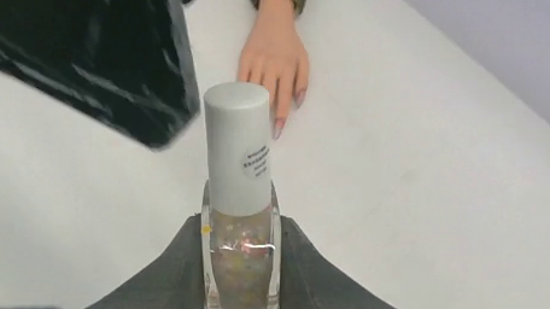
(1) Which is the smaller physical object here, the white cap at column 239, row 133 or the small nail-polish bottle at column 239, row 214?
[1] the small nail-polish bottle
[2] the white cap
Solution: 2
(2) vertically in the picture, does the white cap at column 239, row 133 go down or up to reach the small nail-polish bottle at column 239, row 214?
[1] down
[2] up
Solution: 1
